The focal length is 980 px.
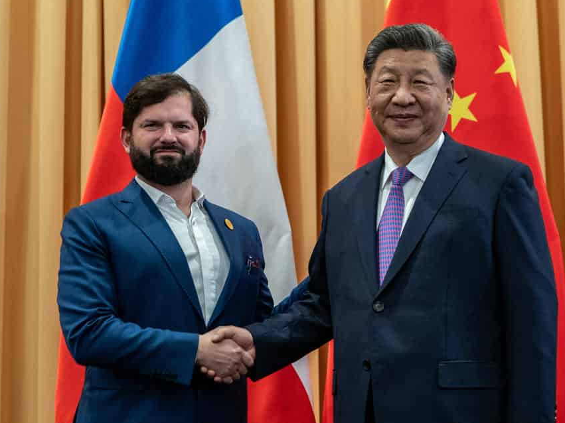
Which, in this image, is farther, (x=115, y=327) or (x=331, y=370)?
(x=331, y=370)

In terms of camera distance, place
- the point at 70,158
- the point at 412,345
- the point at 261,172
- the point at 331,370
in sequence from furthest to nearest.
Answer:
the point at 70,158
the point at 261,172
the point at 331,370
the point at 412,345

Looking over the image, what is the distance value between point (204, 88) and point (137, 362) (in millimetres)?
1054

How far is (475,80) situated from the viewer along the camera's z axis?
2763 millimetres

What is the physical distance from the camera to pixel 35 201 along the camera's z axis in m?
3.26

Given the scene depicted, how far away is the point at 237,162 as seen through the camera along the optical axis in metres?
2.76

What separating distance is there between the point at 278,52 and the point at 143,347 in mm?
1569

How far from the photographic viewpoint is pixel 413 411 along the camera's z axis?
1811 mm

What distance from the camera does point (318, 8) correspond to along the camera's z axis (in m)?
3.29

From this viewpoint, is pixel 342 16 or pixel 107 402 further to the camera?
pixel 342 16

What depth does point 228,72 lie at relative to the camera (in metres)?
2.81

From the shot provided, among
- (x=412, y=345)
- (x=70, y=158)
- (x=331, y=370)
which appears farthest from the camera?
(x=70, y=158)

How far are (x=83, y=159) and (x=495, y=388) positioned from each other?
5.94ft

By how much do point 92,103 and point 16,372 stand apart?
2.95 ft

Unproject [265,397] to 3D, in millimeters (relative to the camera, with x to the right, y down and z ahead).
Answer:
(-46, 510, 2724)

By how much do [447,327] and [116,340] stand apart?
651 millimetres

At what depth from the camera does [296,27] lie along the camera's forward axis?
3.20 metres

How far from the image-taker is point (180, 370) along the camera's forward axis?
6.41ft

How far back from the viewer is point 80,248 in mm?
2092

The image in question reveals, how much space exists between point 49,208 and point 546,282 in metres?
1.78

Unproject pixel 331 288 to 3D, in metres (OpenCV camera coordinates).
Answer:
(0.10, 0.16, 2.01)

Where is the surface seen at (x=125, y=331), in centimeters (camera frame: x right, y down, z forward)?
(-31, 24, 197)

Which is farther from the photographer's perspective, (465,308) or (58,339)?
(58,339)
